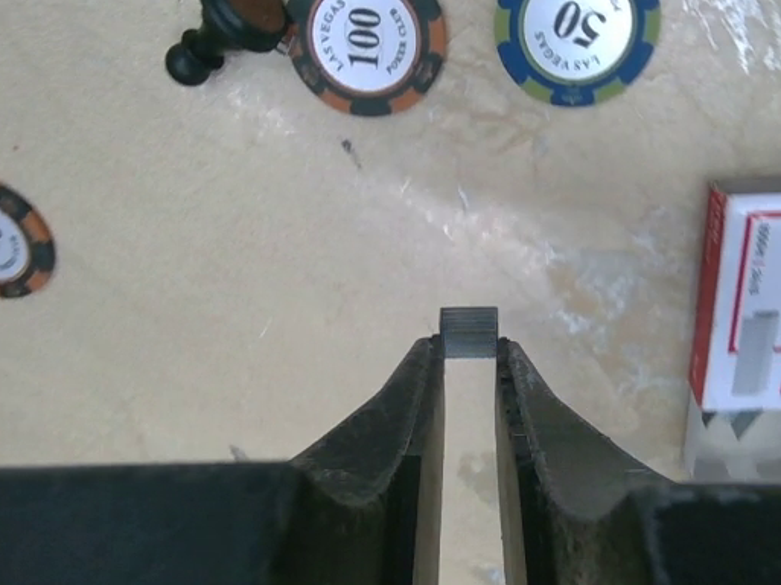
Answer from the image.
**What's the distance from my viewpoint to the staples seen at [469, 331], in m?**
The staples seen at [469, 331] sits about 0.148 m away.

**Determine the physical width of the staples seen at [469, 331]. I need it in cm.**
I'd say 1.3 cm.

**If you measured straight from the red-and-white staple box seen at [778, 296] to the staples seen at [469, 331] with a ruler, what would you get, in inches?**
They're about 3.4 in apart.

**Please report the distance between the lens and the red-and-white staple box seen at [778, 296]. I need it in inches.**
Maybe 6.9 in.

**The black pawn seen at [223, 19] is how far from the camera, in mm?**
That's 145 mm.

